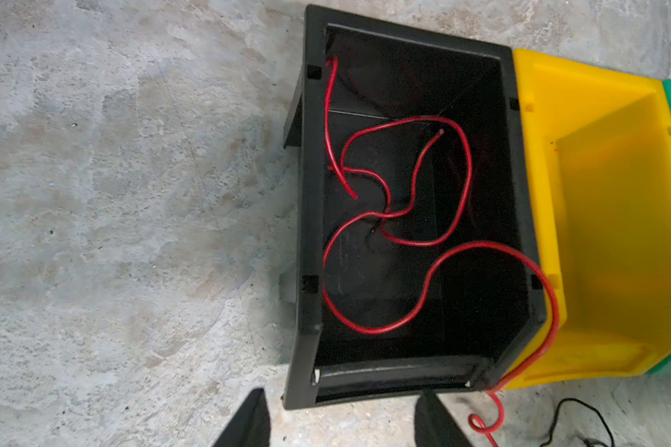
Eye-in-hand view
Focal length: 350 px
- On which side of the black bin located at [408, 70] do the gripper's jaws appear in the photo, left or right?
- Left.
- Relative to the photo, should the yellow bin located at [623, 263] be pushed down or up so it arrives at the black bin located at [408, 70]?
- Up.
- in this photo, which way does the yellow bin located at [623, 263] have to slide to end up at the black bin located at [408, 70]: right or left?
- Left.
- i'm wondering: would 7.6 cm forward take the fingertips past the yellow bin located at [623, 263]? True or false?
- False.
